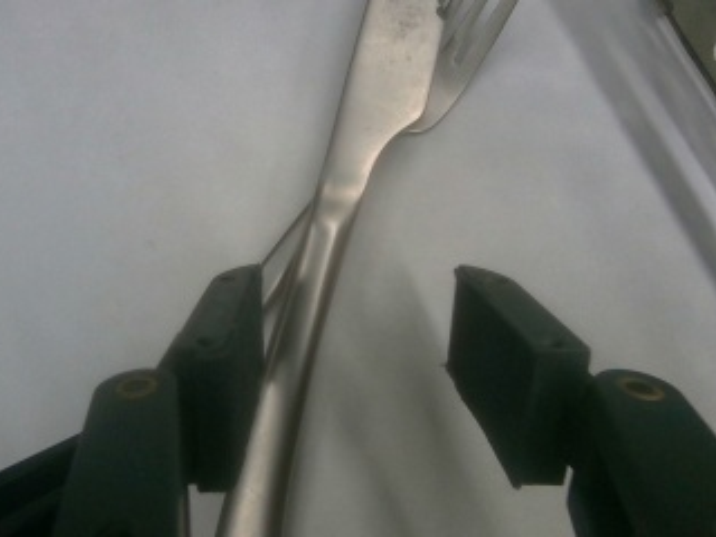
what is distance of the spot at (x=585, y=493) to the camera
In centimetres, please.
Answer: 6.7
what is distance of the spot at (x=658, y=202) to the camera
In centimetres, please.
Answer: 13.4
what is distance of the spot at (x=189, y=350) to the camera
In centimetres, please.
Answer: 6.8
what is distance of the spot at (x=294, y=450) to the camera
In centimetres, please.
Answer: 11.7
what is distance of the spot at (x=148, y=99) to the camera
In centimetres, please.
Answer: 13.0
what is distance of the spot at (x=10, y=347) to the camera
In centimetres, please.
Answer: 11.9
